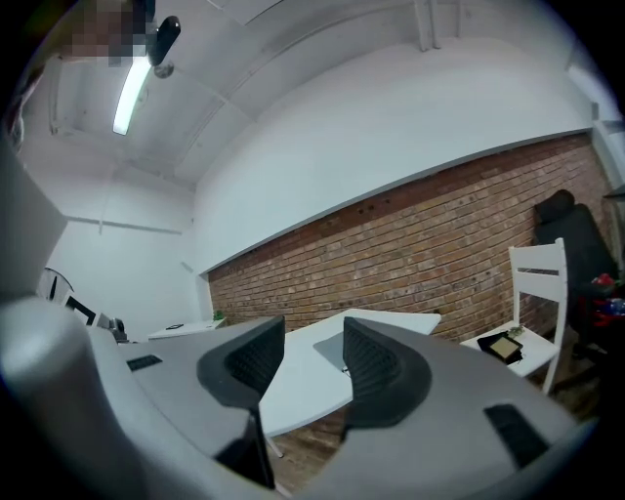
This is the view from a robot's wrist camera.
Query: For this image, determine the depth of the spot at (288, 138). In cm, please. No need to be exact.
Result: It's about 118 cm away.
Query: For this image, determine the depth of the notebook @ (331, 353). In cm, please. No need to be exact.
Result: It's about 44 cm away.
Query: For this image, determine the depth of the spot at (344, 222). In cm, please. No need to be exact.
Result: It's about 103 cm away.
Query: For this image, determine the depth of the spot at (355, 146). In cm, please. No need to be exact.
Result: It's about 88 cm away.
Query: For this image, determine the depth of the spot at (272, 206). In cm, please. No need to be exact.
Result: It's about 119 cm away.
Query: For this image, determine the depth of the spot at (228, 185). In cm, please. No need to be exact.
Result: It's about 163 cm away.
